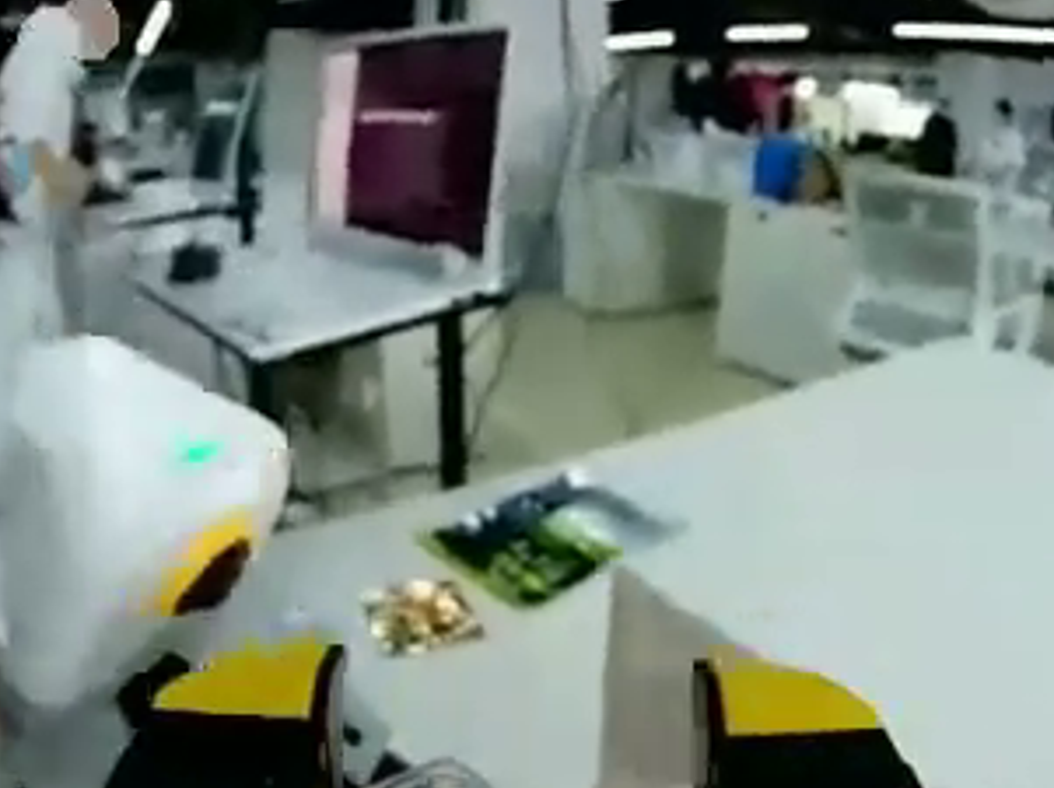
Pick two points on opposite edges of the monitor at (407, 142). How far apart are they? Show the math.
Actual size: about 22.9 cm
Endpoints: (400, 245), (415, 31)
Size in pixels = sqrt((415 - 400)^2 + (245 - 31)^2) = 215 px
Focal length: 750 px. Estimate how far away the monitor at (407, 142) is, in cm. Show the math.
Depth = focal length * actual size / size in pixels = 750 * 22.9 / 215 = 79.9 cm
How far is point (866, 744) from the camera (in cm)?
7.2
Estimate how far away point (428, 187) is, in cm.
74.1
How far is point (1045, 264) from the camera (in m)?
1.965
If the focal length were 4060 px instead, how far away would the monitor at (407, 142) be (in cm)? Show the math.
Depth = focal length * actual size / size in pixels = 4060 * 22.9 / 215 = 432.4 cm
